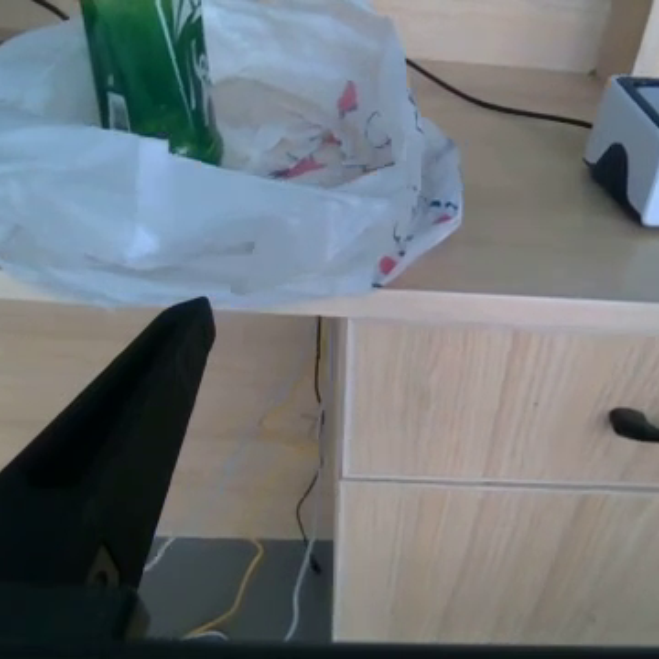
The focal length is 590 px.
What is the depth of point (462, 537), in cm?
43.2
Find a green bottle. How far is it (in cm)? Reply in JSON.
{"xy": [147, 46], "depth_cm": 29.8}
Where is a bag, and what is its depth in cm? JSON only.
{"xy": [116, 222], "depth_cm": 18.0}
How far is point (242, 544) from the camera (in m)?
1.136
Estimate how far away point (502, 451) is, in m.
0.379
